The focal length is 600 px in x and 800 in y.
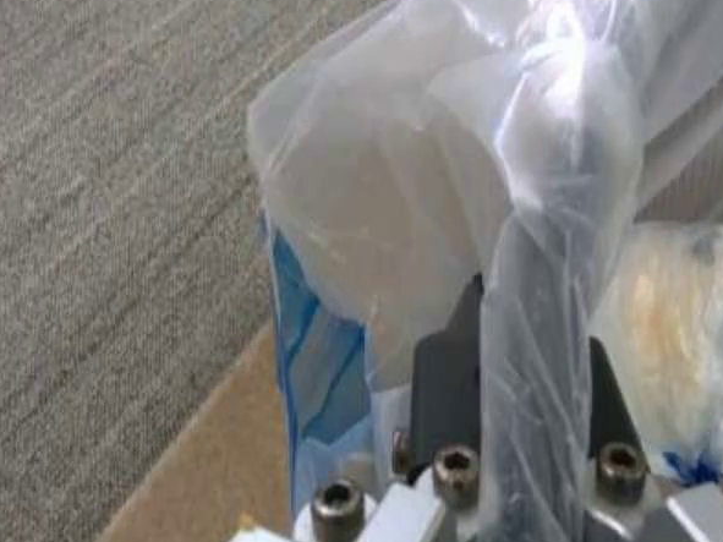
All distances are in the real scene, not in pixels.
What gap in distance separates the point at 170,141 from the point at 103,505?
270 millimetres

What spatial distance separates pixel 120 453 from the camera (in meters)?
0.478

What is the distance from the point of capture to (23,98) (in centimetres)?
61.4

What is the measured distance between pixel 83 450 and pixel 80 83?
0.952 ft

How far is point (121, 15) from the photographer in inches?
26.73

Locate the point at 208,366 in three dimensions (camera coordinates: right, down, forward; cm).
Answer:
(-12.5, 6.1, 51.5)

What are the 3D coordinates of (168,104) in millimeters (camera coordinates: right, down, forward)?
(-188, -122, 632)

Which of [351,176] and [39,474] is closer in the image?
[351,176]

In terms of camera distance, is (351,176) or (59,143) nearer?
(351,176)

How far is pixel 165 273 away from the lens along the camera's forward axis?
1.801 ft

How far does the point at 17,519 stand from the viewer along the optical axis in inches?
17.69

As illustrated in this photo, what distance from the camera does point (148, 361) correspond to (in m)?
0.512

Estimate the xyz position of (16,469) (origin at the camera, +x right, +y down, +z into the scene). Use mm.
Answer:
(-251, 110, 465)

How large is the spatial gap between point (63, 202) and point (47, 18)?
18.3 cm

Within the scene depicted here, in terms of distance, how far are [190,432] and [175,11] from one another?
1.225 ft

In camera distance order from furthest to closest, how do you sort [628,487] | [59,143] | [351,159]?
[59,143] > [351,159] > [628,487]

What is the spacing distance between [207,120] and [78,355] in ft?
0.708

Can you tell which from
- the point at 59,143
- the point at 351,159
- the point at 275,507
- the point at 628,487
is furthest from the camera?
the point at 59,143

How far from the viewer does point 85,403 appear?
49.2 cm

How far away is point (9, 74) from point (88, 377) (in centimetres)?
26.6

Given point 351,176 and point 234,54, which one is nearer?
point 351,176

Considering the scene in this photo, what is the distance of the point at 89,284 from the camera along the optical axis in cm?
53.7

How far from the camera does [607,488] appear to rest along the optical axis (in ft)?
0.311
